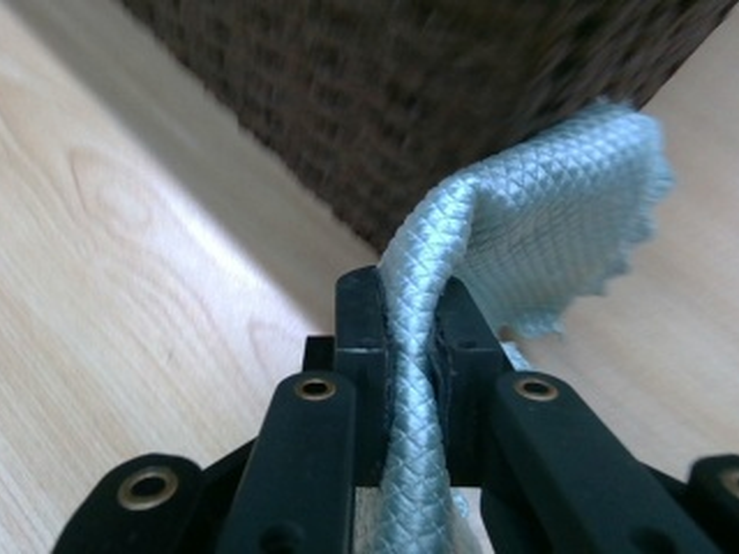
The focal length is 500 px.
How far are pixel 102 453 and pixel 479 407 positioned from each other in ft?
0.37

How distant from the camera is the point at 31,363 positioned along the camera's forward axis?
14.6 centimetres

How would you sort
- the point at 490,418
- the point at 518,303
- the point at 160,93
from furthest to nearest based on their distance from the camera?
the point at 160,93
the point at 518,303
the point at 490,418

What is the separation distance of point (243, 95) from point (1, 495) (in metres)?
0.14

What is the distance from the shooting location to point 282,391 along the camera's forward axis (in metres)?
0.07

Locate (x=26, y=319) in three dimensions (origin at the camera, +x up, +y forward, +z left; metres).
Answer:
(-0.013, 0.151, 0.107)

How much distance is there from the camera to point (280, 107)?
6.32 inches

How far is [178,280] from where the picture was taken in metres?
0.16

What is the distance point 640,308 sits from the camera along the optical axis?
17.2cm

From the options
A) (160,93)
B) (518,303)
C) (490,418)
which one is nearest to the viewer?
(490,418)

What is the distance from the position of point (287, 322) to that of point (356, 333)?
79 mm

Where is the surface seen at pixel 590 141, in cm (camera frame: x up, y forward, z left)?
(2.9, 10.8, -4.7)

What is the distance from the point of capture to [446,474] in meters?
0.08

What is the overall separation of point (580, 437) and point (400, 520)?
3.2 cm

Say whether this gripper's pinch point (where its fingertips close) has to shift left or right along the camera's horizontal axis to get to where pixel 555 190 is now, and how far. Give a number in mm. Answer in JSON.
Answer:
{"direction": "right", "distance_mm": 34}

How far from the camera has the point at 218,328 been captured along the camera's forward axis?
15.6 cm

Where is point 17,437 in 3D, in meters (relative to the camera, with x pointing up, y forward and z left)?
(-0.045, 0.137, 0.099)

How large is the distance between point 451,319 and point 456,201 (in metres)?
0.02

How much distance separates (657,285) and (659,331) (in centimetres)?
1.7

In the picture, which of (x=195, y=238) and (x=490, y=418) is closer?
(x=490, y=418)

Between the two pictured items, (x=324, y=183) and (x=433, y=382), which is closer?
(x=433, y=382)

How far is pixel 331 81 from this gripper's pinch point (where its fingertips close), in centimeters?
6.5

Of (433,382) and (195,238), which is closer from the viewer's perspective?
(433,382)

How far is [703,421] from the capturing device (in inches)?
6.18

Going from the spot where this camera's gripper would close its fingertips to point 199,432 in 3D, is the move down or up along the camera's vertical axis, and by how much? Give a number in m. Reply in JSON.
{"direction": "down", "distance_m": 0.036}

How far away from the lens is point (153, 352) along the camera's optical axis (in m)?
0.15

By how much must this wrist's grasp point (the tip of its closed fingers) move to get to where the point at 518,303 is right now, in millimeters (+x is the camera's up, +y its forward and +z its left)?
(0, 43, -41)
